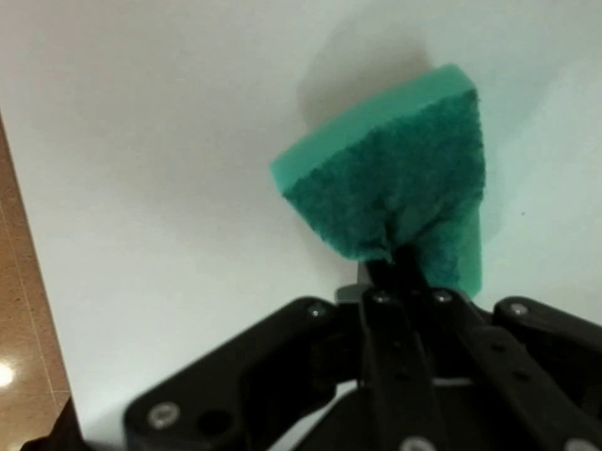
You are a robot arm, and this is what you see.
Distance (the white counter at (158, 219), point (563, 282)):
16.3 cm
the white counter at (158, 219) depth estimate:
16.9 cm
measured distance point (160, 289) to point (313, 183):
8.3 cm
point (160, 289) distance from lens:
18.2 cm
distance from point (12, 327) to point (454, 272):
121.6 cm
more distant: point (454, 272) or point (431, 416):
point (454, 272)
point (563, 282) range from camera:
18.9 cm
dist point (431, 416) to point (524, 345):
5.2 cm
